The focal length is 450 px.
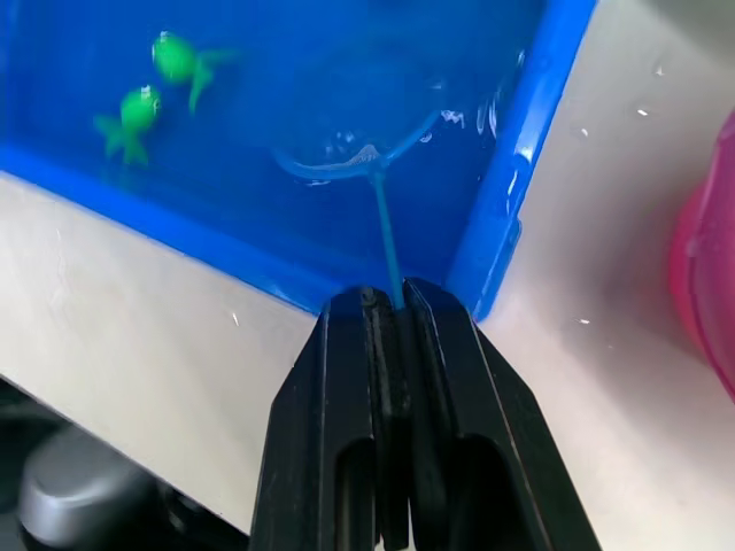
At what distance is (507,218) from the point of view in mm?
128

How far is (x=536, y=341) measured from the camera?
173mm

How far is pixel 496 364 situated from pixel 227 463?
194 mm

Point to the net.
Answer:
(358, 161)

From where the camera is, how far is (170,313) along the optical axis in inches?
8.77

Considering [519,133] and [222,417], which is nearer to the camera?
[519,133]

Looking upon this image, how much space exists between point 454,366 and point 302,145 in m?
0.13

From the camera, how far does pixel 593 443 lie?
167mm

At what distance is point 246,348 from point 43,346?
146mm

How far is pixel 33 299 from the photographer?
0.859 ft

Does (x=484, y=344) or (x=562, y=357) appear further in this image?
(x=562, y=357)

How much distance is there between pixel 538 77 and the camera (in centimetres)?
12.1

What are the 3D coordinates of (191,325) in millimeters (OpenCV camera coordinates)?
(-86, 26, 218)

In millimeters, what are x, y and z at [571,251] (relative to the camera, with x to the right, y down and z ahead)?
(77, -8, 170)

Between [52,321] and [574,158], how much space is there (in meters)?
0.28

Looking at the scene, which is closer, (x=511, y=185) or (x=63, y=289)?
(x=511, y=185)

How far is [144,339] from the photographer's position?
231 millimetres

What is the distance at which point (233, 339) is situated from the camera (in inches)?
8.18
